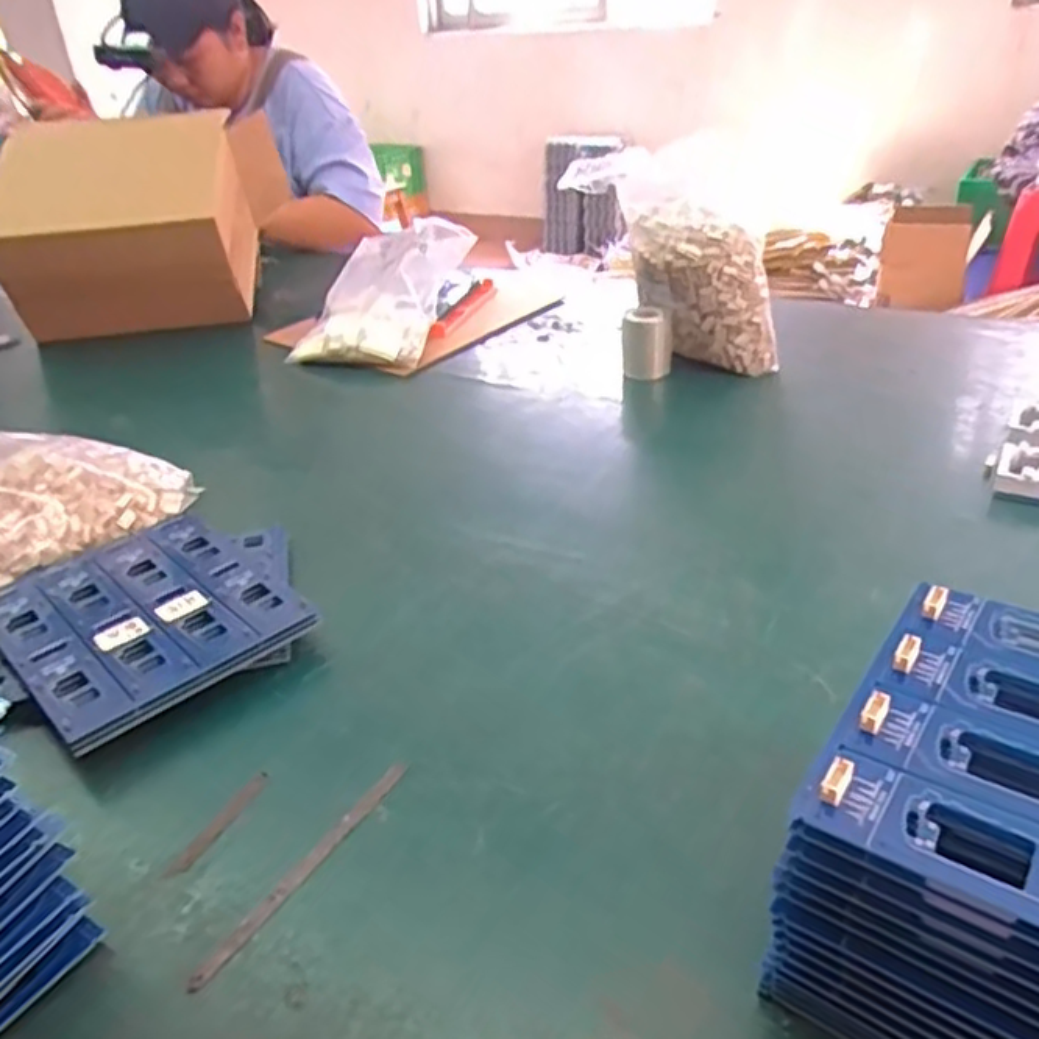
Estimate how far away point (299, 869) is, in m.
0.44
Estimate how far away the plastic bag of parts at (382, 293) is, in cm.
111.6
